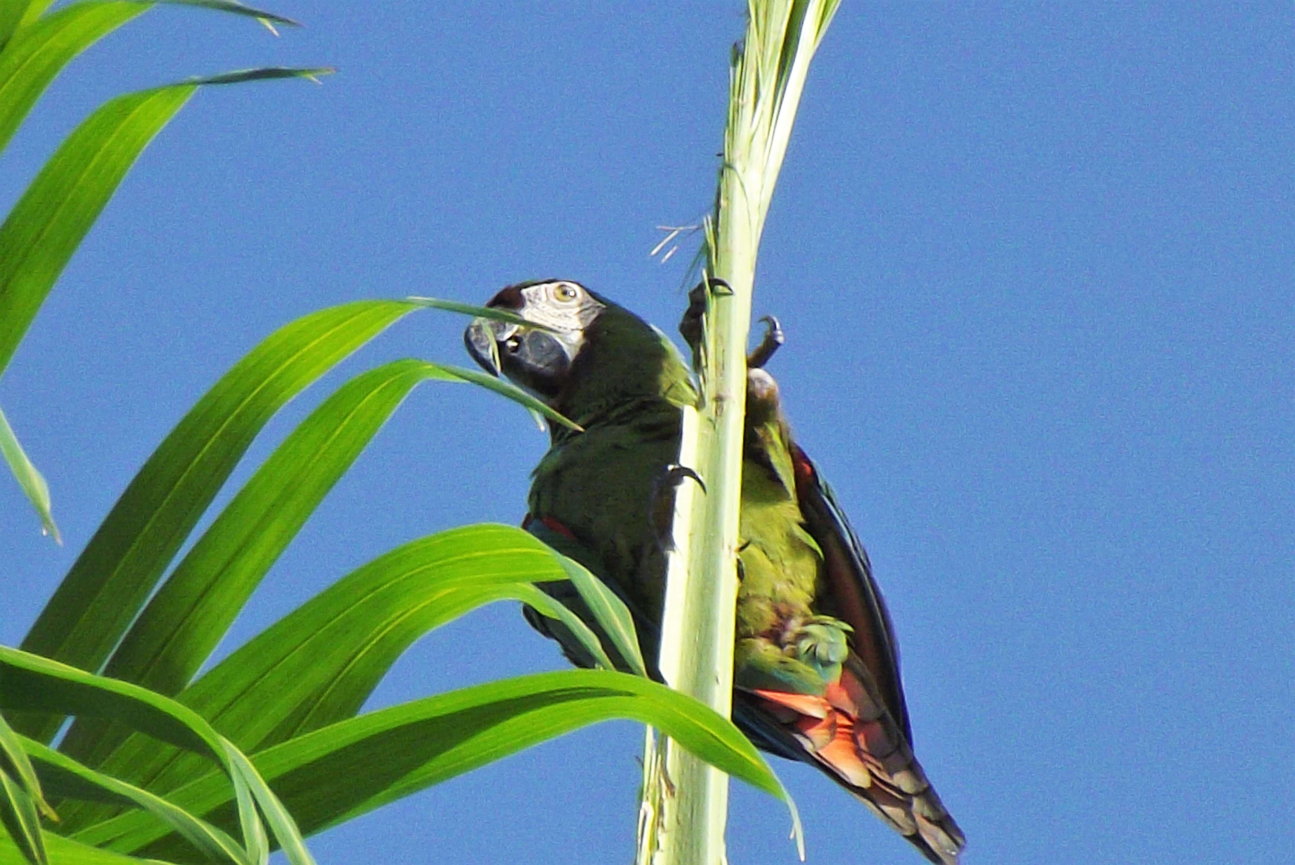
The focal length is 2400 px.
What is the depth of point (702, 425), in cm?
150.3
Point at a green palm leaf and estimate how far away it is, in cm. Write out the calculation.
Location: (185, 487)
Edges: (14, 724), (364, 300)
Size in pixels = √((364 - 14)² + (724 - 300)²) = 550 px
Real size ≈ 32.0 cm
Distance from the camera = focal length × real size / size in pixels = 2400 × 32.0 / 550 = 139.6 cm
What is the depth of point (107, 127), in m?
1.425
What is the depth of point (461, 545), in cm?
135.8
